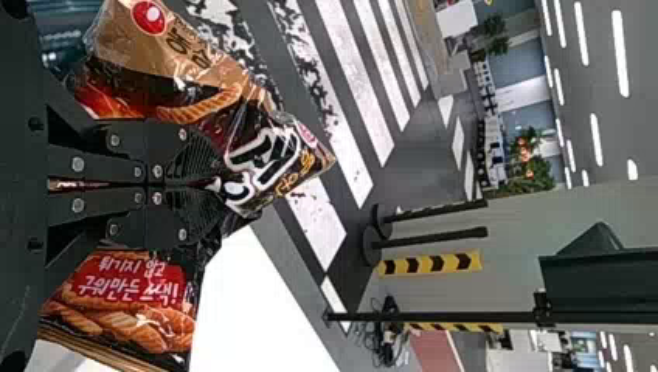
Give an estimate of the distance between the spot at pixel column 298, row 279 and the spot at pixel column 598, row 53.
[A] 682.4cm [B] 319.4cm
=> [A] 682.4cm
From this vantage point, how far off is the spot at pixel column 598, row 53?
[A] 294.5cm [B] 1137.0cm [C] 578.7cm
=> [C] 578.7cm
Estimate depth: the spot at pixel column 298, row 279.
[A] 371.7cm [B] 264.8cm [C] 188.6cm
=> [C] 188.6cm
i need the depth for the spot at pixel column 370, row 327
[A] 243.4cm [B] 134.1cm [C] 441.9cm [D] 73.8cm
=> [A] 243.4cm
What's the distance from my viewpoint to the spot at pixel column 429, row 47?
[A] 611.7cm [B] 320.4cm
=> [A] 611.7cm
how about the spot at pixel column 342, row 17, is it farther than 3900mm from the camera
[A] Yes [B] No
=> [B] No
